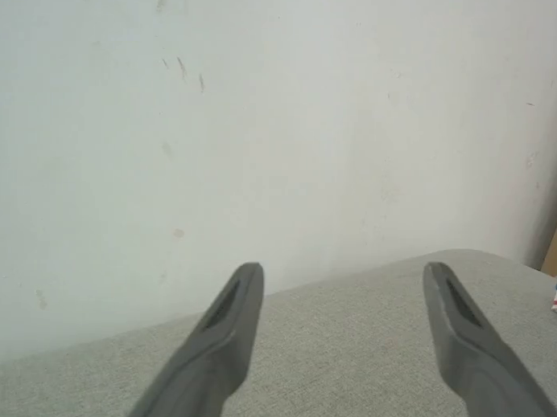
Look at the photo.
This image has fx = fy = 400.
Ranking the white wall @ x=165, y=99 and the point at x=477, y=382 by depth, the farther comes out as the white wall @ x=165, y=99.
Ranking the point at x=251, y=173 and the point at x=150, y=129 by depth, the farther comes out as the point at x=251, y=173.
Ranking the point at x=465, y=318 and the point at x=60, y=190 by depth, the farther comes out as the point at x=60, y=190.
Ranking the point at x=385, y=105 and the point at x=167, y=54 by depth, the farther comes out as the point at x=385, y=105.
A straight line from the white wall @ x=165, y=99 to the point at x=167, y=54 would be 4.0 centimetres long.
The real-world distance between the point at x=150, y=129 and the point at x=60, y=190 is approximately 9.2 centimetres.
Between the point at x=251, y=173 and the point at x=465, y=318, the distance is 40.1 centimetres.
